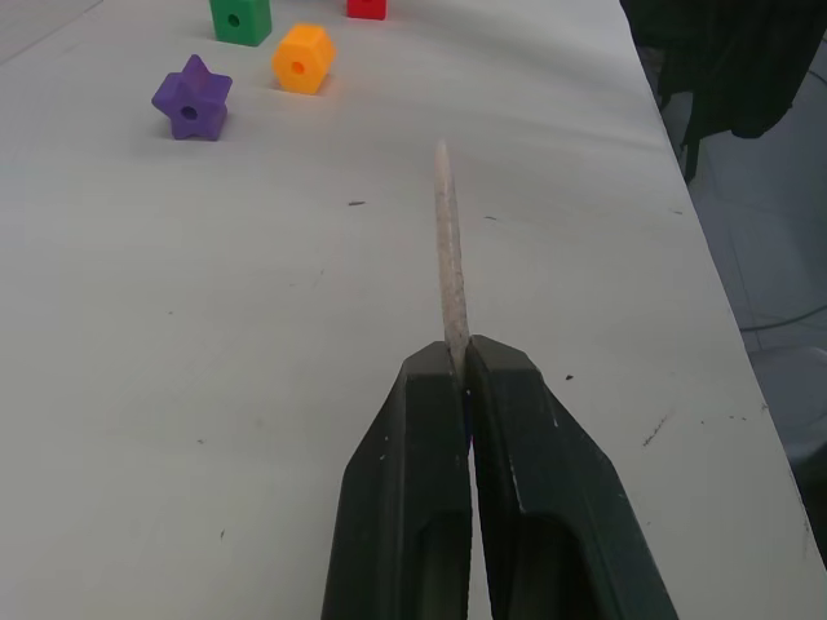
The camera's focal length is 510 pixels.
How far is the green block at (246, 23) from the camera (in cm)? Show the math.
Physical size ≈ 3.6 cm
Endpoints: (213, 23), (270, 23)
Apparent size = 270 − 213 = 57 px
Distance = focal length × physical size / apparent size = 510 × 3.6 / 57 = 32.2 cm
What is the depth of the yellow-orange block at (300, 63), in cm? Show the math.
Physical size ≈ 4.0 cm
Endpoints: (287, 90), (319, 26)
Apparent size = √((319 − 287)² + (90 − 26)²) = 72 px
Distance = focal length × physical size / apparent size = 510 × 4.0 / 72 = 28.3 cm
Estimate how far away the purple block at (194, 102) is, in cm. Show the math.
Physical size ≈ 3.7 cm
Endpoints: (173, 135), (214, 74)
Apparent size = √((214 − 173)² + (135 − 74)²) = 73 px
Distance = focal length × physical size / apparent size = 510 × 3.7 / 73 = 25.8 cm
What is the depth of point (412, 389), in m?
0.075
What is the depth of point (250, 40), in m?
0.330
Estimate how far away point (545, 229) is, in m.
0.232
